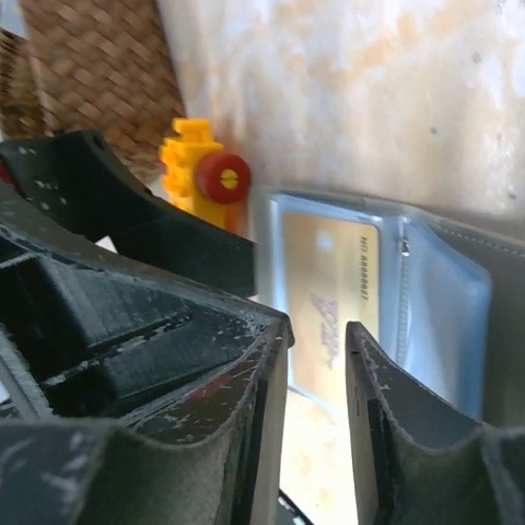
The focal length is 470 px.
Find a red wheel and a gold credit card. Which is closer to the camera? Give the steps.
Red wheel: at (221, 172), depth ~ 24.3 cm
Gold credit card: at (330, 245), depth ~ 18.9 cm
Compare the depths: 18.9 < 24.3
Closer to the camera: gold credit card
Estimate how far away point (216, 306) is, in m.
0.154
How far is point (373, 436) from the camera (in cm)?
8.4
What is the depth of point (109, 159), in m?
0.218
